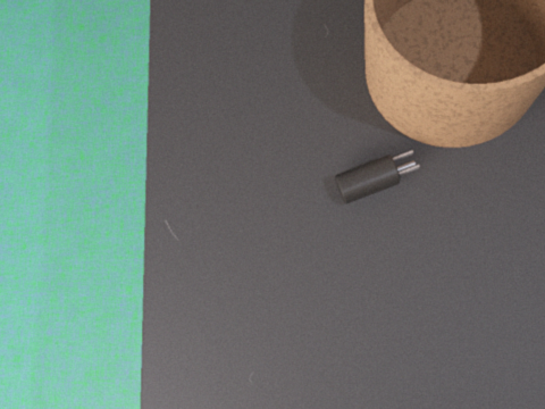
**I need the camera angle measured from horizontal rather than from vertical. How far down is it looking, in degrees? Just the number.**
75

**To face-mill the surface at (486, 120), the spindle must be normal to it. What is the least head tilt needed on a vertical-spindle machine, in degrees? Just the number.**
89

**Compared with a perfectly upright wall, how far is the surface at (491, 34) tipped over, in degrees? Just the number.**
90

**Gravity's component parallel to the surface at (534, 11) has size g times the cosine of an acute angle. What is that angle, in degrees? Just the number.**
1

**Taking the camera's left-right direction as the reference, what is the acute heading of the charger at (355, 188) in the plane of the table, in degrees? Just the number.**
20

